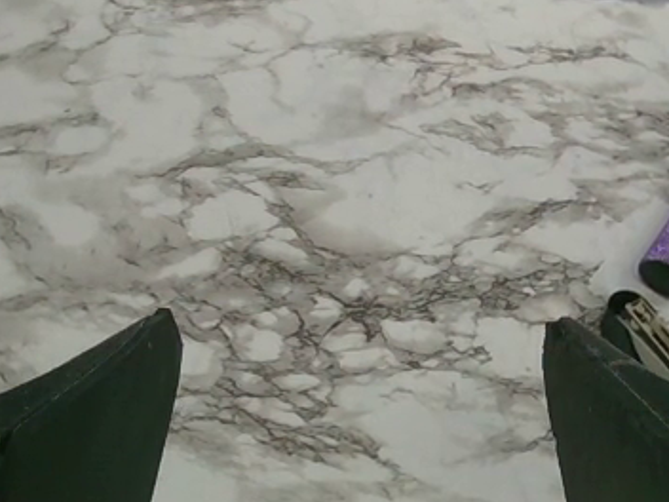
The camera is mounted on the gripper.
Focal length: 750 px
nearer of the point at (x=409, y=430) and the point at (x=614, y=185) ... The point at (x=409, y=430)
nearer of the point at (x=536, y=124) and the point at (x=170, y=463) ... The point at (x=170, y=463)
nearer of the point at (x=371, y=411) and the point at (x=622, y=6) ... The point at (x=371, y=411)
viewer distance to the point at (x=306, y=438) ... 42 cm
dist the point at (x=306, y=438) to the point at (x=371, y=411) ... 4 cm
